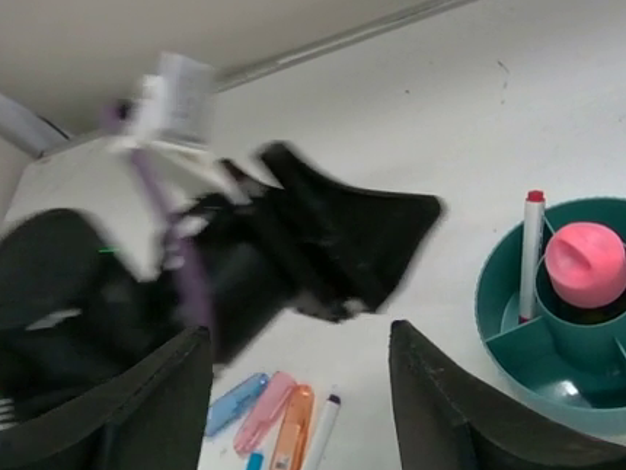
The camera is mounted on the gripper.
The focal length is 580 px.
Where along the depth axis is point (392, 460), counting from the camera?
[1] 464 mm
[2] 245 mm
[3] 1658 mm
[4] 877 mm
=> 1
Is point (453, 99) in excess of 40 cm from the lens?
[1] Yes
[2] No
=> 1
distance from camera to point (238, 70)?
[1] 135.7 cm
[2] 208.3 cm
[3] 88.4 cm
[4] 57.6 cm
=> 3
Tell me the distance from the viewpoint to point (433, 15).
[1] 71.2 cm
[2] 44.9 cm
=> 1
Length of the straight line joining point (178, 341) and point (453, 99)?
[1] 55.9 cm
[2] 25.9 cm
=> 1
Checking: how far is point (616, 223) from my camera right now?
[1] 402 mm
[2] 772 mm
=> 1
